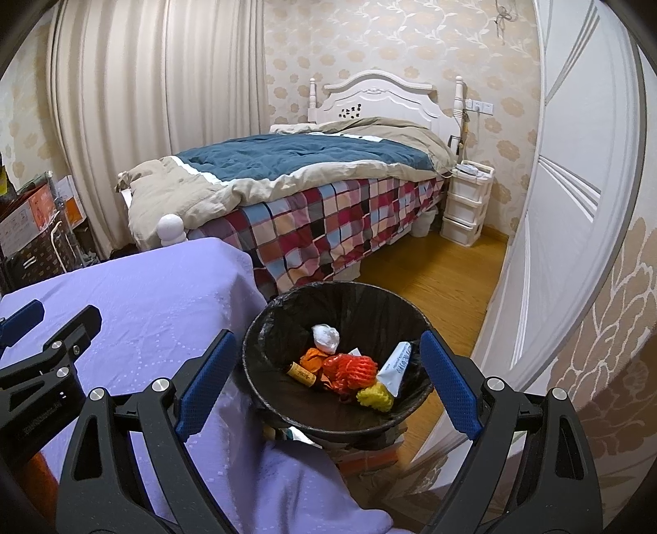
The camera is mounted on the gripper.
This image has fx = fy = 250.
[request] Could you tell me whether the white tissue ball at [327, 338] would fit into a gap 0.1m wide?
A. No
B. Yes
[reply] B
